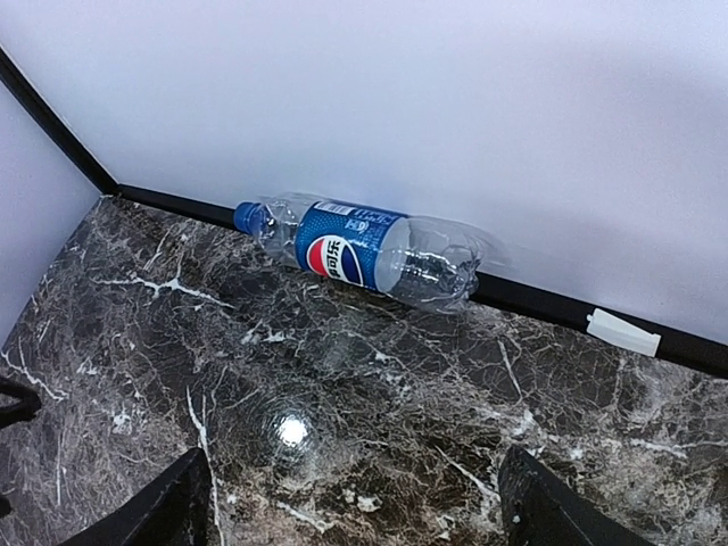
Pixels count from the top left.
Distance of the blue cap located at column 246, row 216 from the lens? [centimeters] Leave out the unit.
35.9

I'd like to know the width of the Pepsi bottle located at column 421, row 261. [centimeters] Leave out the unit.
6.0

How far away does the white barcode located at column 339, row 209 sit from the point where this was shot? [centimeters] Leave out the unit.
31.0

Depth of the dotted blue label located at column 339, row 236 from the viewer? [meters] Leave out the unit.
0.295

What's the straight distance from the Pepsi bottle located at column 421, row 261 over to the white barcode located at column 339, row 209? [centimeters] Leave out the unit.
8.6

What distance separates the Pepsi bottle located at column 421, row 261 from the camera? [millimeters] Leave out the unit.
263

